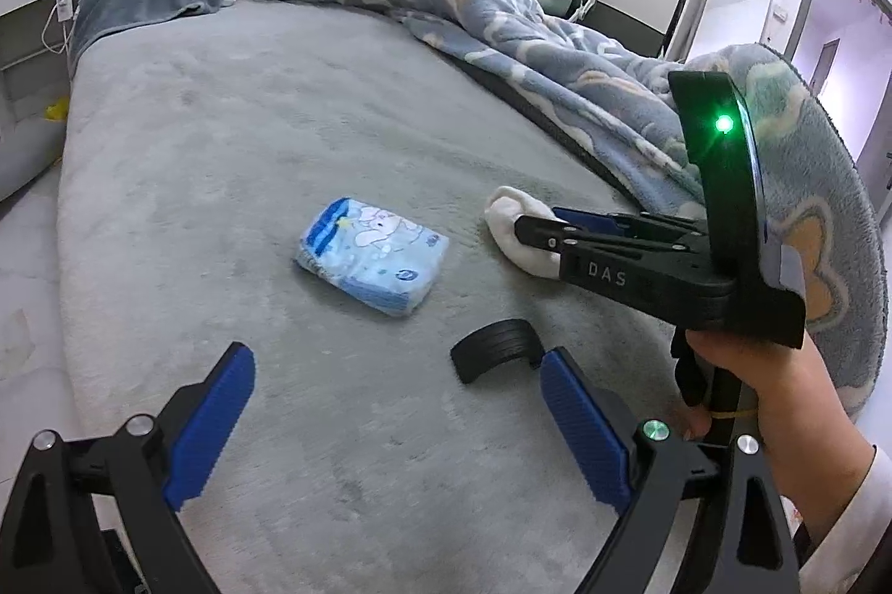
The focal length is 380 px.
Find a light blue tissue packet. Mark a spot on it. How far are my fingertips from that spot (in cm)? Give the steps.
Where the fingertips would meet: pixel (394, 342), depth ≈ 13.1 cm
Light blue tissue packet: pixel (368, 251), depth ≈ 20.3 cm
Ahead = object depth - fingertip depth = 20.3 - 13.1 = 7.2 cm
Right of the fingertips ≈ -1.4 cm
Down from the fingertips ≈ -3.1 cm
Straight-line distance = √(ahead² + right² + down²) = √(7.2² + (-1.4)² + (-3.1)²) = 8.0 cm
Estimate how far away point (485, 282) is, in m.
0.223
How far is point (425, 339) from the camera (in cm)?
18.7
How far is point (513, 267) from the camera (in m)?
0.237
